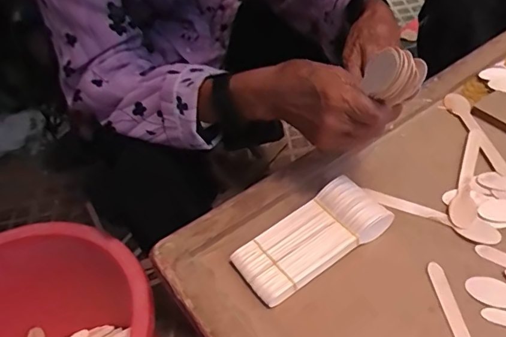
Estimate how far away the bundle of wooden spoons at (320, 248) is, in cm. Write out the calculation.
Edge pixels: (249, 286), (371, 196)
Physical span ≈ 15.4 cm
Span in pixels = √((371 − 249)² + (286 − 196)²) = 152 px
Focal length ≈ 460 px
Distance = focal length × physical span / span in pixels = 460 × 15.4 / 152 = 46.6 cm
